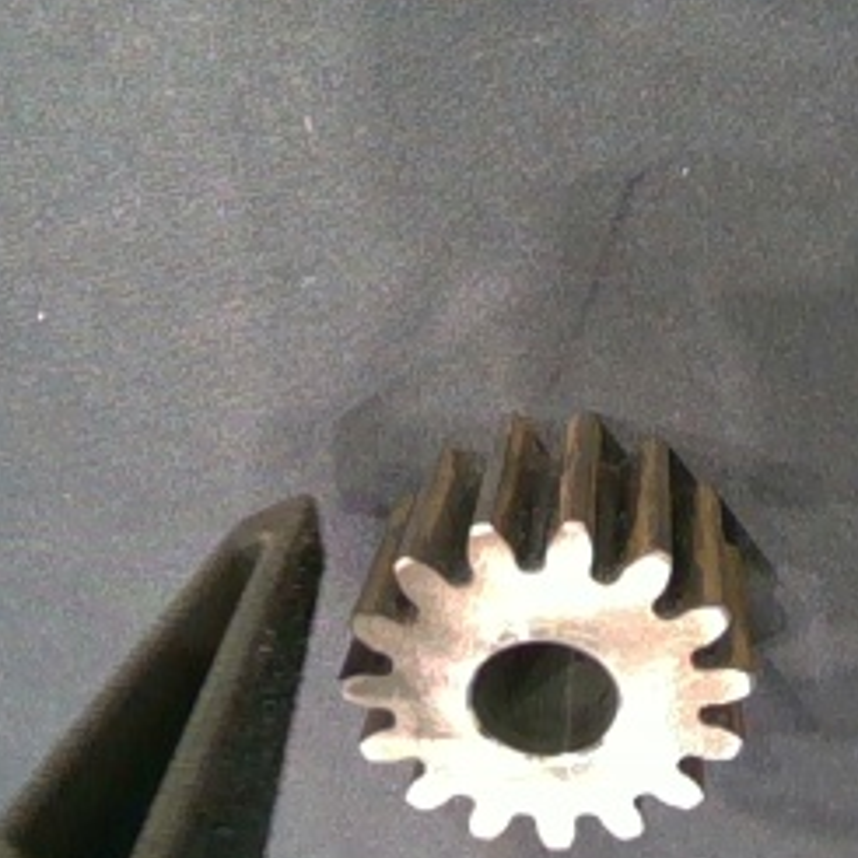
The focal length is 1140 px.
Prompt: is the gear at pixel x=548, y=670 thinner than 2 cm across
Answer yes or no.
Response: No

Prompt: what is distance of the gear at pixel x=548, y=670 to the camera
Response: Close to 12.1 cm.

